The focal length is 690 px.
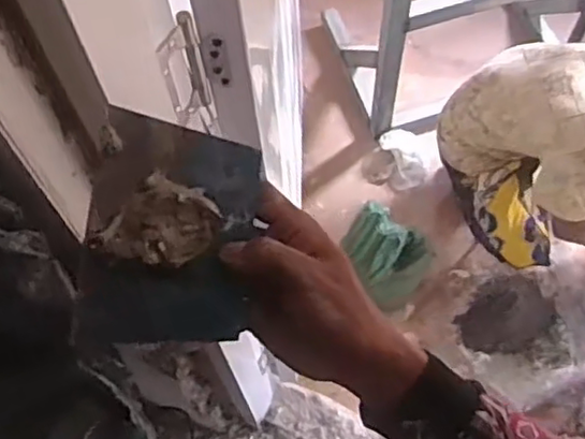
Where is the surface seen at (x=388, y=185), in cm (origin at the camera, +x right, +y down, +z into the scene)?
(28.3, -10.0, 204.6)

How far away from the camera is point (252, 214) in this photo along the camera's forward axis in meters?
0.442

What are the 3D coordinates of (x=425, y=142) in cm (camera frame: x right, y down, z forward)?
(38.2, -22.0, 198.3)

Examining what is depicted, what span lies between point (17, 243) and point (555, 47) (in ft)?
4.628

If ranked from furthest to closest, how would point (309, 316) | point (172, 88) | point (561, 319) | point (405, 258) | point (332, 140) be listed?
point (332, 140), point (561, 319), point (405, 258), point (172, 88), point (309, 316)

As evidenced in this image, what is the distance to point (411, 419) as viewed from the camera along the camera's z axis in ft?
1.459

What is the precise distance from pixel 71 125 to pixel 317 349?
247mm

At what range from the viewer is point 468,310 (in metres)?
1.789

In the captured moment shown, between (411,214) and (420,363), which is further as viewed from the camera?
(411,214)

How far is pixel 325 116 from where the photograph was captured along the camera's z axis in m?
2.161

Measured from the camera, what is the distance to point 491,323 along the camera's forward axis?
1.803m

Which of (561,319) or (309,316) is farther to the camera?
(561,319)

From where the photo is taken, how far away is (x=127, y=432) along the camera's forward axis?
145.4 centimetres

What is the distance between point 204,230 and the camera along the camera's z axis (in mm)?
409

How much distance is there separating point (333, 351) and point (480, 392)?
0.103 meters

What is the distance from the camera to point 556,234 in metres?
1.768

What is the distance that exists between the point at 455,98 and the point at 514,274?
505 millimetres

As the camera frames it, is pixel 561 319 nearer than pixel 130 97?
No

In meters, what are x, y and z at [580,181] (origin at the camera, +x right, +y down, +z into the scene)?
(0.663, -0.087, 1.567)

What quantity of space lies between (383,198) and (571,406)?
0.775 metres

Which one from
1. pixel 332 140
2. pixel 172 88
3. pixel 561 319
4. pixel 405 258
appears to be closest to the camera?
pixel 172 88

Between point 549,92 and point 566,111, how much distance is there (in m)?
0.056

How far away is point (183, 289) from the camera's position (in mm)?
449
